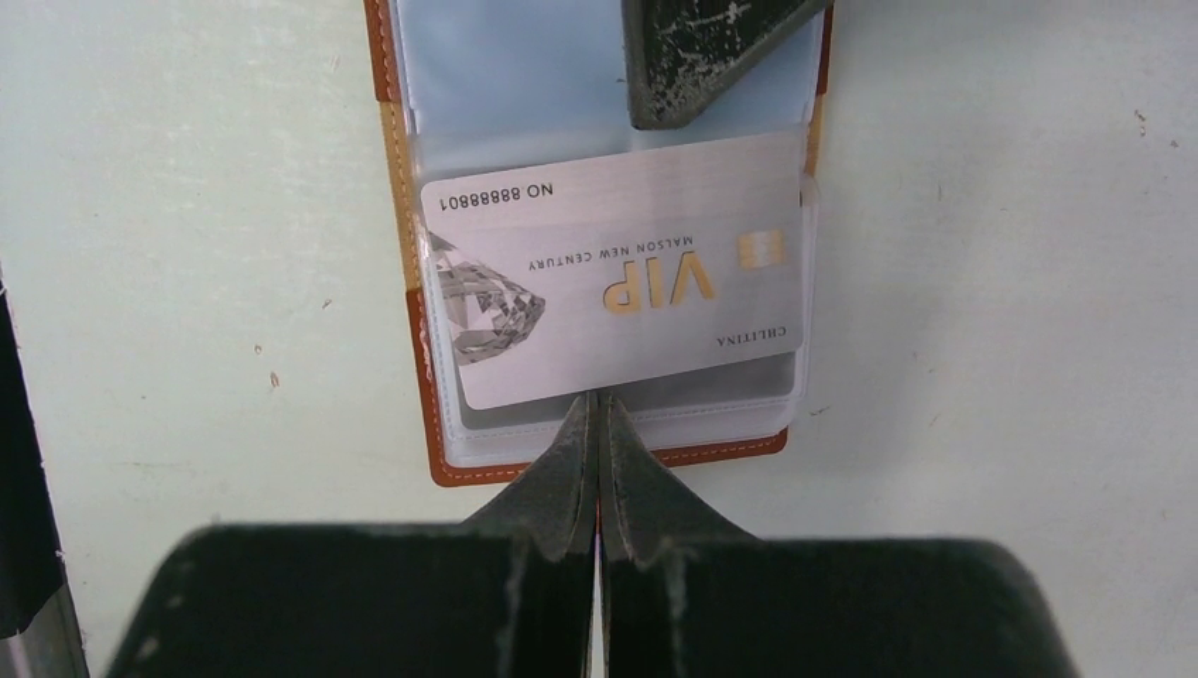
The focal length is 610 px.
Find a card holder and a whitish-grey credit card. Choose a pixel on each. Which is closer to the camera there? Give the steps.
Card holder: at (712, 413), depth ≈ 16.3 cm
Whitish-grey credit card: at (618, 260), depth ≈ 14.1 cm
Comparison: 14.1 < 16.3
Closer: whitish-grey credit card
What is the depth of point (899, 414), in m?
0.192
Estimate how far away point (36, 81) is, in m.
0.124
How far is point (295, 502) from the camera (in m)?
0.167
